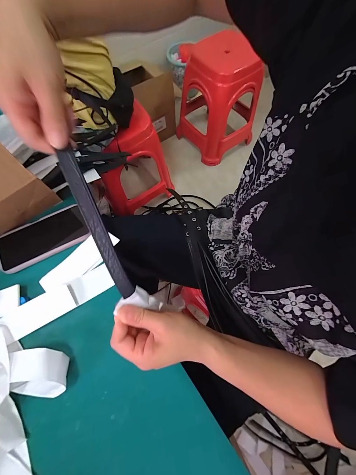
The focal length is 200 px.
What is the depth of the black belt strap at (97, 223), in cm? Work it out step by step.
Endpoints: (62, 149), (128, 297)
Real size ~ 17.5 cm
Size in pixels = sqrt((128 - 62)**2 + (297 - 149)**2) = 162 px
Distance = focal length * real size / size in pixels = 200 * 17.5 / 162 = 21.6 cm
